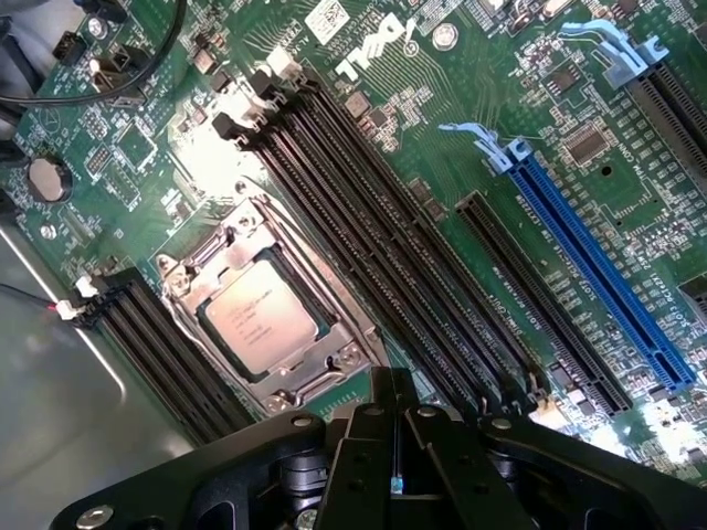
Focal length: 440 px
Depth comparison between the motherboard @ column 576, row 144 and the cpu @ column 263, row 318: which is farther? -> the cpu
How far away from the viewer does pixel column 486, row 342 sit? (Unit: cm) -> 15.9 cm
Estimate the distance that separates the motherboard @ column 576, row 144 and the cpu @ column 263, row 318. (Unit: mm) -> 131 mm
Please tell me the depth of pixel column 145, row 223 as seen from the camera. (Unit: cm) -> 19.7 cm
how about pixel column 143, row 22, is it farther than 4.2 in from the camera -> yep
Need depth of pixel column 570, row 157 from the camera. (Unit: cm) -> 13.8 cm
